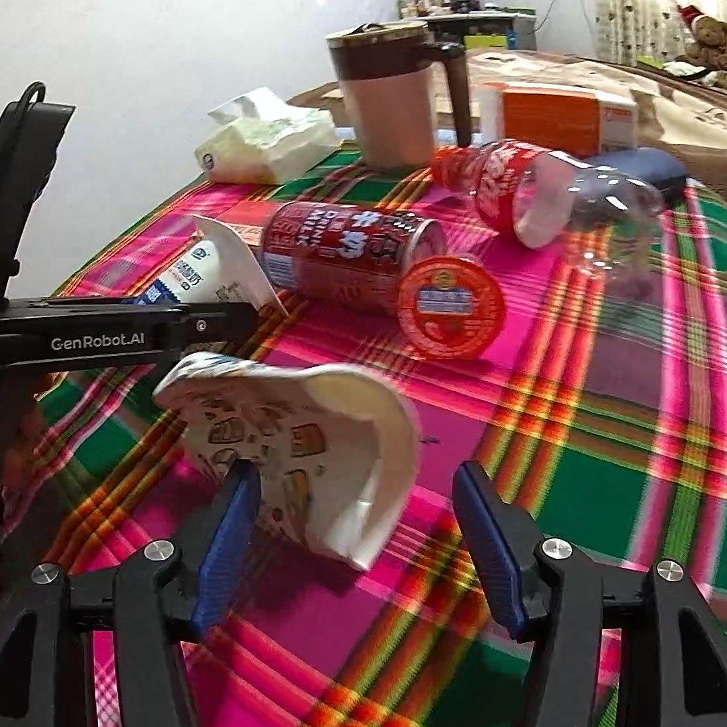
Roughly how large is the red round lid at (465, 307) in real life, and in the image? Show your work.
Real span ≈ 4.5 cm
Opposite edges: (397, 307), (504, 307)
Apparent span = 504 − 397 = 107 px
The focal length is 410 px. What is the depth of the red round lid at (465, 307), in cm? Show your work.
Distance = focal length × real span / apparent span = 410 × 4.5 / 107 = 17.2 cm
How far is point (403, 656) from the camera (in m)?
0.100
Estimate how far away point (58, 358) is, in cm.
10.7
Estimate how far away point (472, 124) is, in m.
0.286
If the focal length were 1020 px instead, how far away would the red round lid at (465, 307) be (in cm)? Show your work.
Distance = focal length × real span / apparent span = 1020 × 4.5 / 107 = 42.9 cm
